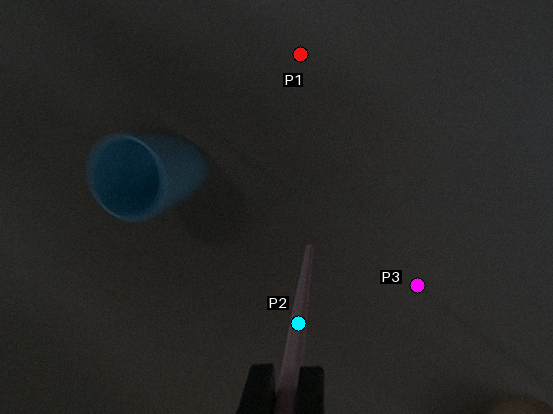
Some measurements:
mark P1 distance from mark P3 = 0.25 m.
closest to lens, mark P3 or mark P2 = Mark P2.
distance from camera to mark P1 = 0.49 m.
